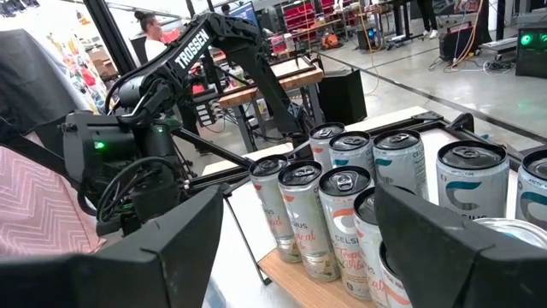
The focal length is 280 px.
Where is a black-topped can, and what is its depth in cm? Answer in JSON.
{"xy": [344, 182], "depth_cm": 28.1}
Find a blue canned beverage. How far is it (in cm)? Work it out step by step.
Location: (350, 145)
Opposite edges: (332, 159), (372, 155)
Size in the image = sqrt((372 - 332)^2 + (159 - 155)^2) = 40 px
True size ≈ 4.8 cm
Distance from the camera = focal length * true size / size in the image = 280 * 4.8 / 40 = 33.6 cm
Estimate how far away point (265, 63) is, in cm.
59.3
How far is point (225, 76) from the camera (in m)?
2.153
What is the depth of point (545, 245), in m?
0.179
